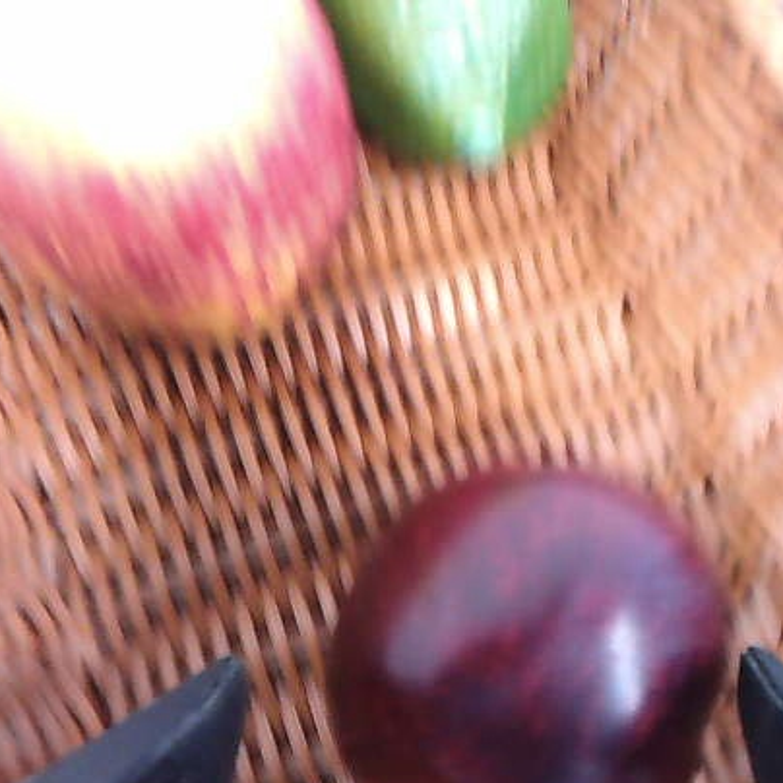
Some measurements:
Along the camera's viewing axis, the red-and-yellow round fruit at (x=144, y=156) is fourteen centimetres out.
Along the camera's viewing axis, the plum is twelve centimetres out.
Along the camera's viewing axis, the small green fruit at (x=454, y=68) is seventeen centimetres out.
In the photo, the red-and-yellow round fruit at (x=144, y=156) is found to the left of the gripper.
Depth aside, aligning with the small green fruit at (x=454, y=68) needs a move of one centimetre to the left and eight centimetres up.
